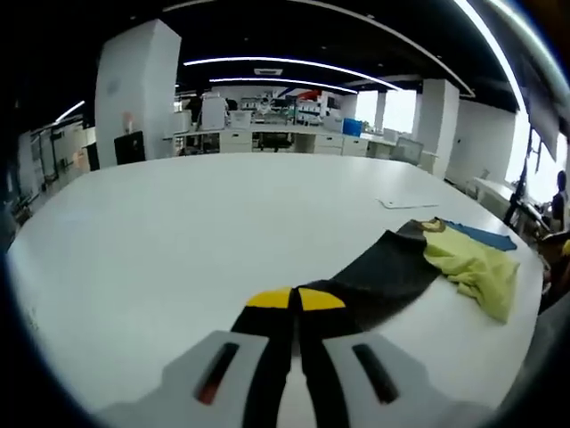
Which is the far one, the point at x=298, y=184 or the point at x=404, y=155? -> The point at x=404, y=155.
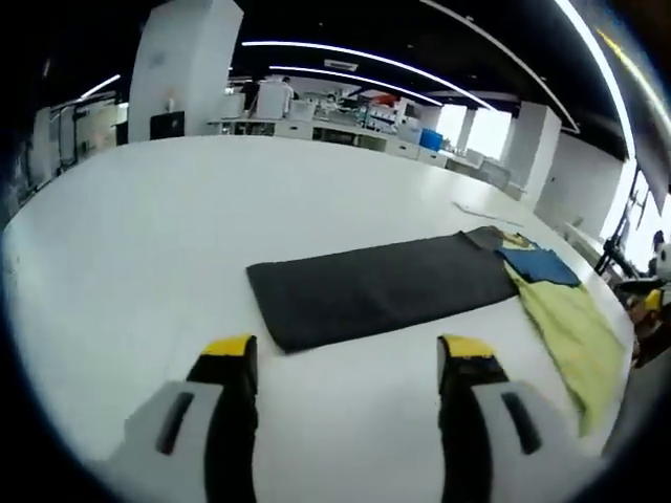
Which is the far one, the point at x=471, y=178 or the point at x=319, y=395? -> The point at x=471, y=178.
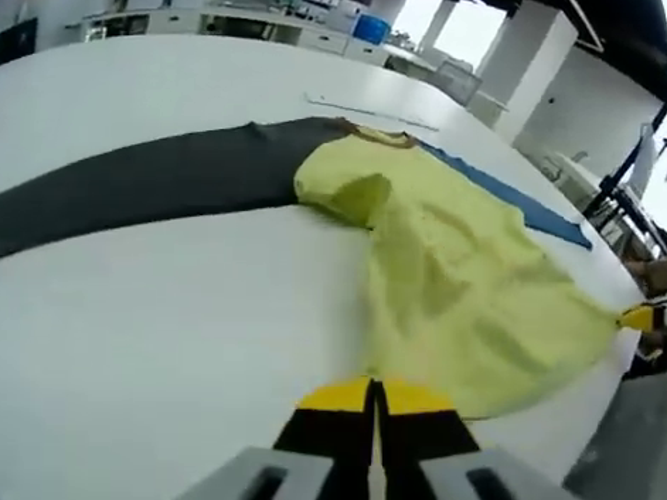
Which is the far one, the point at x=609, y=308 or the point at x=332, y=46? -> The point at x=332, y=46.
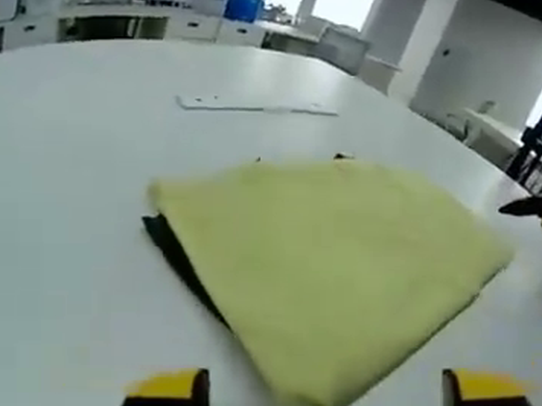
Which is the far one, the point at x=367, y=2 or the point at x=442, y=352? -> The point at x=367, y=2.
